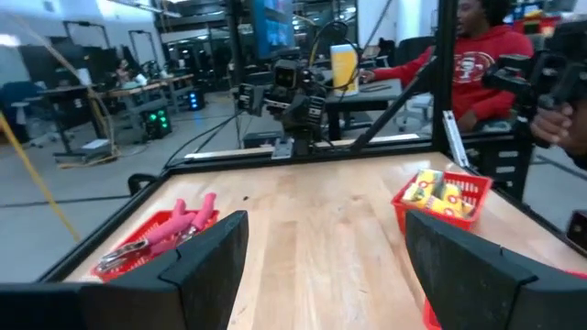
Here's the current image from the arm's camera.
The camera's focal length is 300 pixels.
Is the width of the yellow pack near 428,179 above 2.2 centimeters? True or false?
True.
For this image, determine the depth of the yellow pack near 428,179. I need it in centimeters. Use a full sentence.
The distance between the lens and the yellow pack near 428,179 is 46.1 centimeters.
